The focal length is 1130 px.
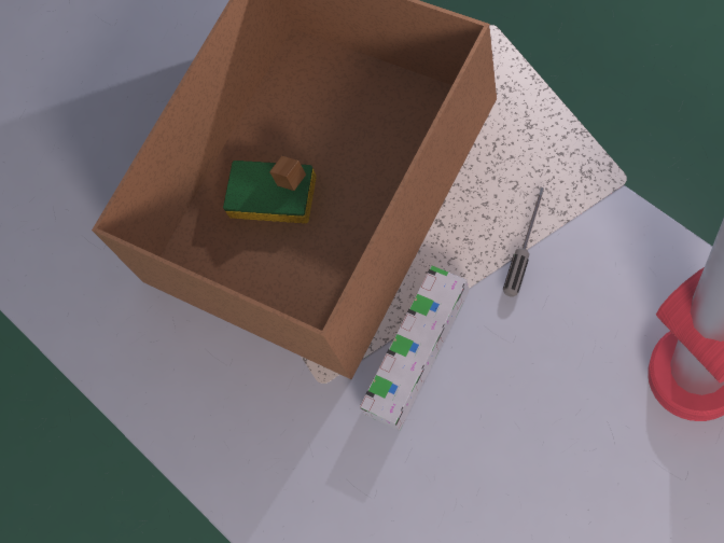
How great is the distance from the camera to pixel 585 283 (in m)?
1.31

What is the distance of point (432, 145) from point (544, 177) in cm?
19.0

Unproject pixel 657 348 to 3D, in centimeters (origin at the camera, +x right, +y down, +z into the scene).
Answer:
(32.2, 8.4, 124.0)

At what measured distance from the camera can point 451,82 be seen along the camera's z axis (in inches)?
56.03

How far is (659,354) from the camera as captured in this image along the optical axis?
1237mm

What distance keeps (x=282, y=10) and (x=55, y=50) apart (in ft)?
1.12

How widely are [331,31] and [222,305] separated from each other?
40.7 cm

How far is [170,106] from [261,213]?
180mm

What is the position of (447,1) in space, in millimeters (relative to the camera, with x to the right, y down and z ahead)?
(167, -528, 2209)

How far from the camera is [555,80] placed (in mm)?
2111

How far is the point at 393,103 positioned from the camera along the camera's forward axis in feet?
4.71

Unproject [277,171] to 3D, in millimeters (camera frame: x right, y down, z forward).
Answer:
(-102, -120, 1357)

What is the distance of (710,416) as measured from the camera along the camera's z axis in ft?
3.99

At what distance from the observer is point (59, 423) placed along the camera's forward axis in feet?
6.65

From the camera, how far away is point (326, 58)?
1474 mm

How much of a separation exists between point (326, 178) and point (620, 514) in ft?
1.74

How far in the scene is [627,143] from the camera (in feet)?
6.70
